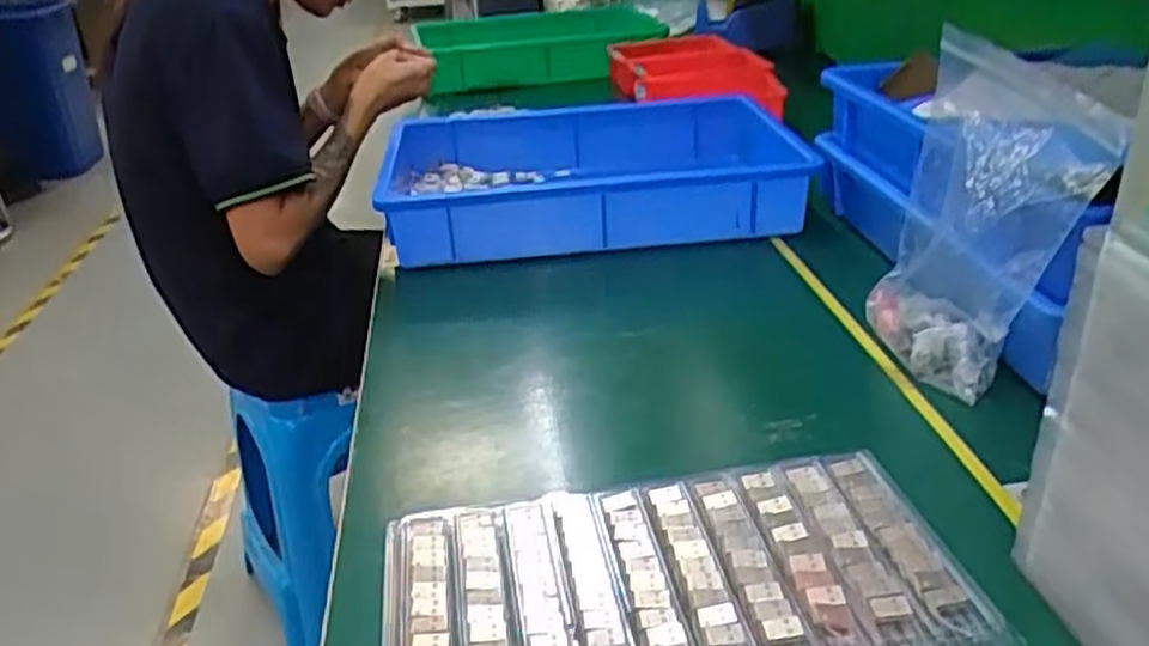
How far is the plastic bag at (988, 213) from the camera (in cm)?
61.5
